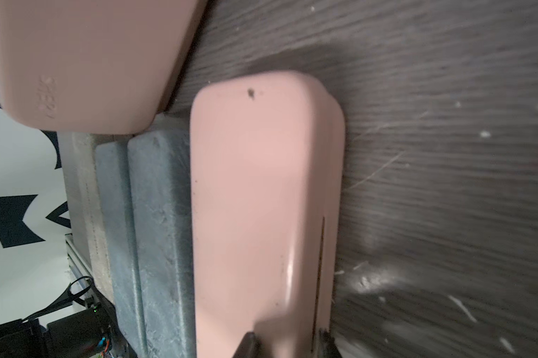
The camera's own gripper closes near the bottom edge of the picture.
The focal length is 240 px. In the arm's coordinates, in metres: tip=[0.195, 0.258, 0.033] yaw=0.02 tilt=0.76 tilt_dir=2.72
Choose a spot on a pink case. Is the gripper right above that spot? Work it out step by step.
Pink case: pixel (267, 121)
Where the gripper would land: (295, 342)
Offset right in the image ~ -0.001 m
Offset up in the image ~ 0.078 m
Image right, in the arm's axes = (cos(yaw), sin(yaw)) = (cos(0.02), sin(0.02)) = (1.000, 0.020)
Image up, in the arm's axes = (-sin(yaw), cos(yaw)) = (-0.020, 1.000)
Move = offset right * image right + offset up * image up = -0.001 * (1.000, 0.020) + 0.078 * (-0.020, 1.000) = (-0.003, 0.078) m
Goal = tip + move = (0.195, 0.258) + (-0.003, 0.078) = (0.192, 0.336) m
Length of the move = sqrt((-0.003)**2 + 0.078**2) = 0.078 m
Lined up (within 0.02 m)? 0.078 >= 0.02, so no
